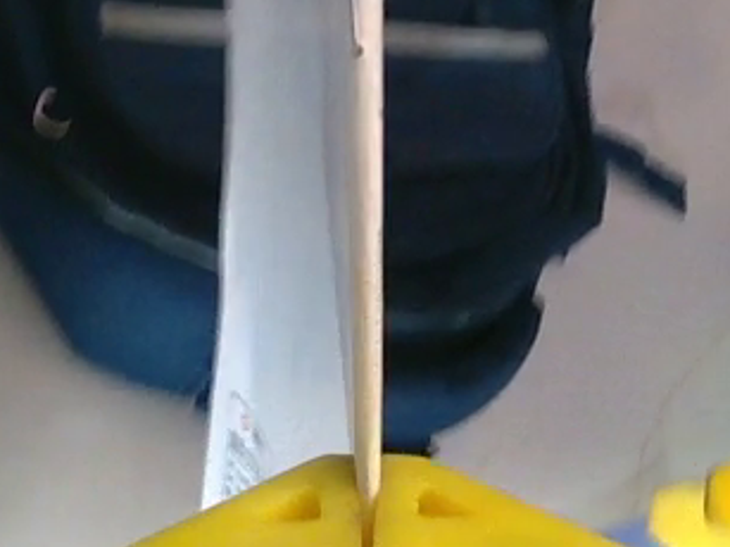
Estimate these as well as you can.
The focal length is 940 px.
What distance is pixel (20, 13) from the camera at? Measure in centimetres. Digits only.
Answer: 29.3
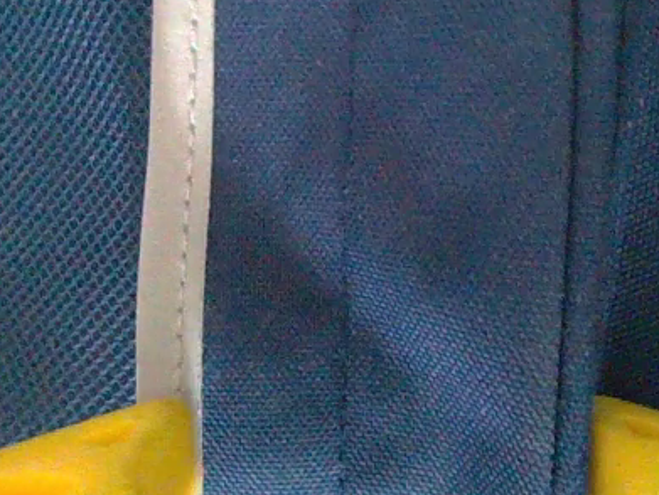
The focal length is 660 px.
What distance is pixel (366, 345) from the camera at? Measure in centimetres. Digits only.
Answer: 9.2
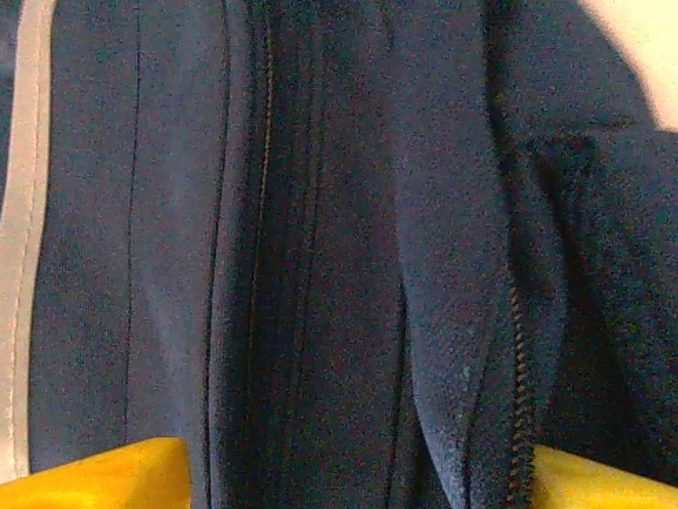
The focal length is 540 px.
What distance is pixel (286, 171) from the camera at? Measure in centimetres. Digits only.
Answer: 14.5
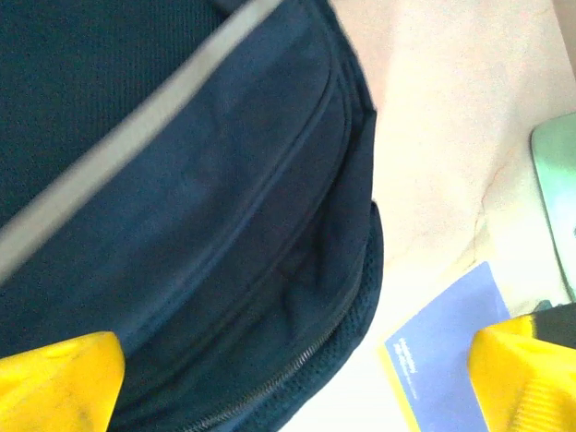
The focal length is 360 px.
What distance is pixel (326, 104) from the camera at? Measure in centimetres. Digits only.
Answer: 18.9
